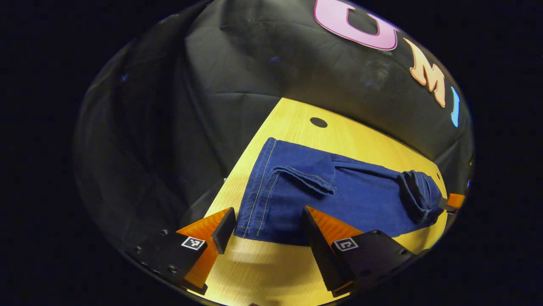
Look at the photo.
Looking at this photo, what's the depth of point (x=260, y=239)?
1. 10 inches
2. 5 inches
2. 5 inches
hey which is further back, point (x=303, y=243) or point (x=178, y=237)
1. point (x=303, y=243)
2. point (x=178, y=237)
1. point (x=303, y=243)
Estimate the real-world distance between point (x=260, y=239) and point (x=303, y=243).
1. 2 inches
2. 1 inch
1. 2 inches
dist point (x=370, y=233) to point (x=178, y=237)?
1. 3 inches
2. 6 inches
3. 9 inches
2. 6 inches
